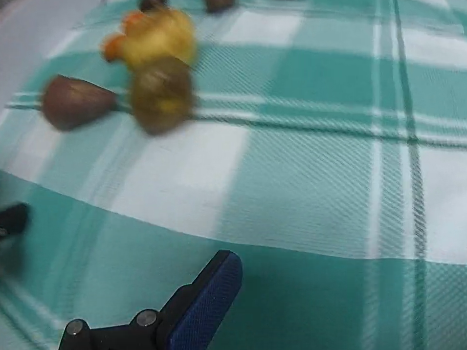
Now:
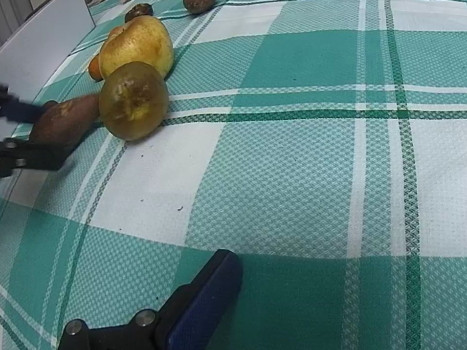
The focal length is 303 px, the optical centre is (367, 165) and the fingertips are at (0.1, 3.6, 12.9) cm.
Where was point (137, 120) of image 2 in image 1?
[166, 113]
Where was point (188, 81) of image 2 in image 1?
[211, 81]
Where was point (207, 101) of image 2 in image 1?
[231, 104]
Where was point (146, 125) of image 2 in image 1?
[172, 118]
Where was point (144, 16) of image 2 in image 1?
[164, 6]
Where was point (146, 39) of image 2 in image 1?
[176, 34]
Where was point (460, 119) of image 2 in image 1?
[459, 149]
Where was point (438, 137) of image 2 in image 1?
[441, 164]
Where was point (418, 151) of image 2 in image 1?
[425, 175]
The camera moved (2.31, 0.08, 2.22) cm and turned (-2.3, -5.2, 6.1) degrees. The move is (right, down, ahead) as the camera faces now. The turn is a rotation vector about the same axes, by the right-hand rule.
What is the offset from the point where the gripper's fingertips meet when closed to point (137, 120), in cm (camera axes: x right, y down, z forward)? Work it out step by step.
In image 1: (166, 113)
Lens distortion: too large to triangulate
Depth by eye ≈ 13.4 cm
Right of the camera ≈ -13.1 cm
Down from the camera ≈ -2.6 cm
Offset = (right, down, depth) − fingertips = (-13.1, -2.6, 13.4) − (0.1, 3.6, 12.9) = (-13.2, -6.2, 0.5) cm
Between the fingers? no
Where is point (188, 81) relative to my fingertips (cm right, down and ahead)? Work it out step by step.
In image 1: (211, 81)
Lens distortion: too large to triangulate
Depth by eye ≈ 18.4 cm
Right of the camera ≈ -13.0 cm
Down from the camera ≈ -6.1 cm
Offset = (right, down, depth) − fingertips = (-13.0, -6.1, 18.4) − (0.1, 3.6, 12.9) = (-13.1, -9.7, 5.5) cm
Between the fingers? no
